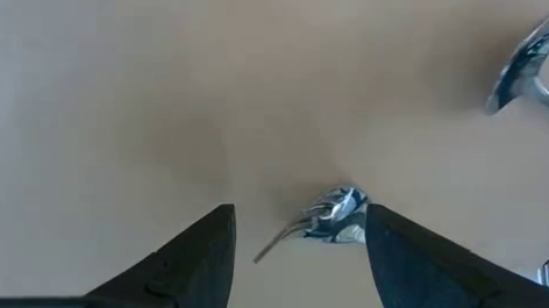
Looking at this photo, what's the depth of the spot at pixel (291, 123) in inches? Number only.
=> 4.9
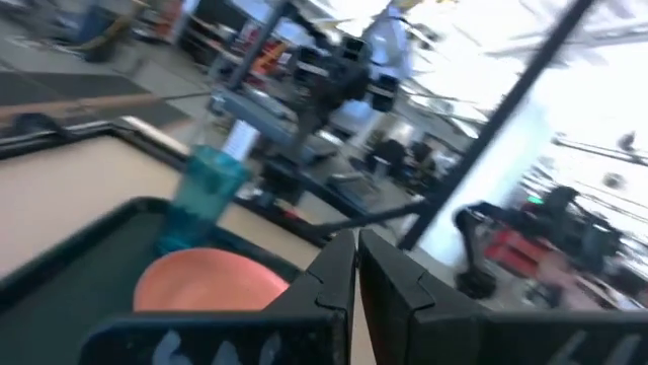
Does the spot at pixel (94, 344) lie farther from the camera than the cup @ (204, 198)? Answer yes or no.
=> No
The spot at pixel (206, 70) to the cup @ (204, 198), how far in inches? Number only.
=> 215.8
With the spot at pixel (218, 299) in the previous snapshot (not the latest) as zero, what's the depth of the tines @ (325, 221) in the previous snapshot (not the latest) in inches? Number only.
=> 2.6
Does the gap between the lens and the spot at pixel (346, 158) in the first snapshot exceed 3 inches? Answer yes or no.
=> Yes
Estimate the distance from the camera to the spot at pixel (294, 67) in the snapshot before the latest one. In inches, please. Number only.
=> 4.5
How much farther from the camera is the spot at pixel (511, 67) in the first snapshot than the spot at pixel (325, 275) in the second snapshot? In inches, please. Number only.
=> 2.6
